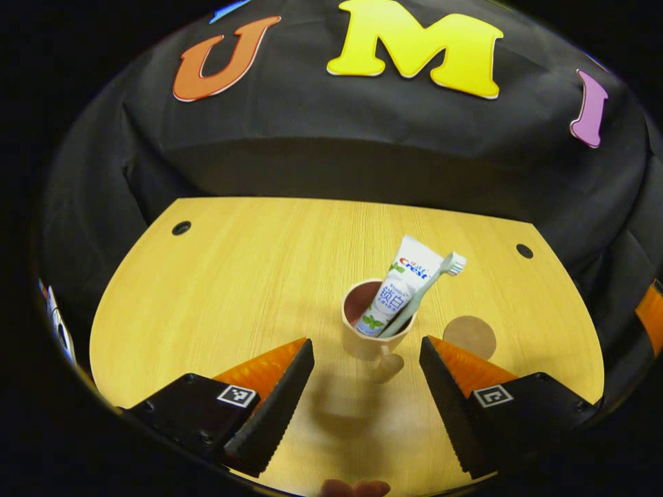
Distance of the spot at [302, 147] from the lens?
396 millimetres.
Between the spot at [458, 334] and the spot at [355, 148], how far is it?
404 millimetres.
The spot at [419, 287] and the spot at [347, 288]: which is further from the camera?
The spot at [347, 288].
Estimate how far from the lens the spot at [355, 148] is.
386 millimetres.
